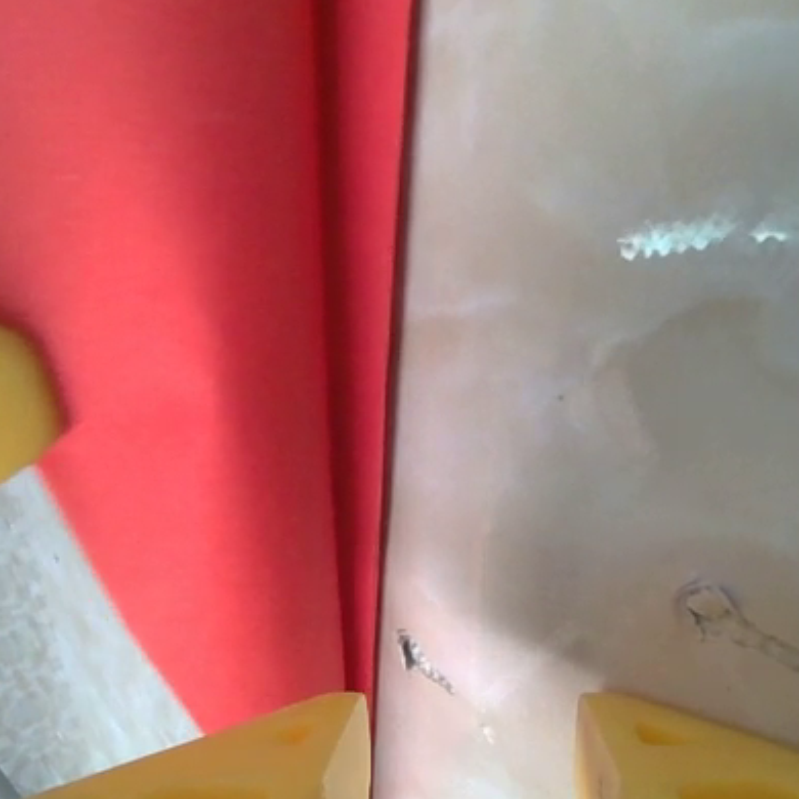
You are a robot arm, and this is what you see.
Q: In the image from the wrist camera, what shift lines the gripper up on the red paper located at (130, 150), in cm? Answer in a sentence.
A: I'd say 3.7 centimetres left and 6.2 centimetres up.
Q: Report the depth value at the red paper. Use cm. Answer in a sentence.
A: The depth is 8.6 centimetres.
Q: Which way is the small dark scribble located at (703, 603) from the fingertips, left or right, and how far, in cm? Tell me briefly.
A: Roughly 2.2 centimetres right.
